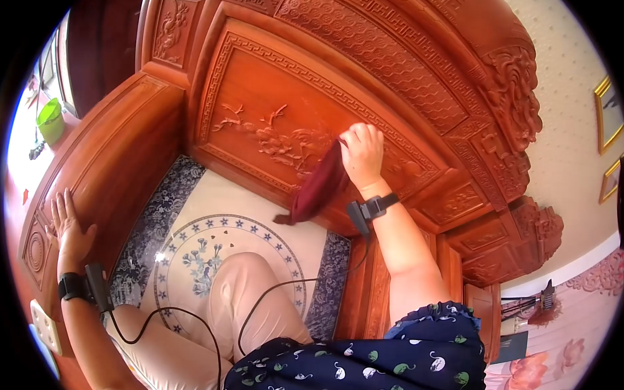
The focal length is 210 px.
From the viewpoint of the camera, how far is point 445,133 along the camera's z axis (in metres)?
0.33

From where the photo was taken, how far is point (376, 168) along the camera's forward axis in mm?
360

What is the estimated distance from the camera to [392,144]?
383mm

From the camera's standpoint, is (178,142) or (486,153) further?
(178,142)

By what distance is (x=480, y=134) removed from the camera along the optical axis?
0.981 feet

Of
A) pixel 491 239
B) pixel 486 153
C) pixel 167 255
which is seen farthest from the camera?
pixel 491 239

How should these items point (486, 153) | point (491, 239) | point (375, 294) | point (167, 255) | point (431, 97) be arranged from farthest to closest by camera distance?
point (491, 239) > point (375, 294) > point (167, 255) > point (486, 153) > point (431, 97)

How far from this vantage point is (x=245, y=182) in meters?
0.58

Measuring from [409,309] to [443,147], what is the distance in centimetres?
31.5

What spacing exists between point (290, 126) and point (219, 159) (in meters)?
0.25

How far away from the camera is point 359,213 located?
1.253ft

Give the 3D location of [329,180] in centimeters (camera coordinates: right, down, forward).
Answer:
(3.9, -3.1, 44.9)

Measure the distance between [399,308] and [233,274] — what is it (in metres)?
0.32

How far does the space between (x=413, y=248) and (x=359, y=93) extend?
27.8 cm

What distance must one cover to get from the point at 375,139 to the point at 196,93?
0.39m

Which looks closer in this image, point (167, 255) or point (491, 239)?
point (167, 255)

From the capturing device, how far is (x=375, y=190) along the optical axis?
14.21 inches

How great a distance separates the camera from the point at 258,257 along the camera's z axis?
1.502 ft

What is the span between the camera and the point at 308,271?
2.002ft

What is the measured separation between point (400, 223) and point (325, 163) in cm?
19.0

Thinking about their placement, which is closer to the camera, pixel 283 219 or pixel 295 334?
pixel 295 334

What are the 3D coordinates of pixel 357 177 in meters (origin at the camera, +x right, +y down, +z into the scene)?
(0.081, -0.032, 0.360)

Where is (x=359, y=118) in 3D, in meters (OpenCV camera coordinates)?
(0.086, -0.143, 0.360)
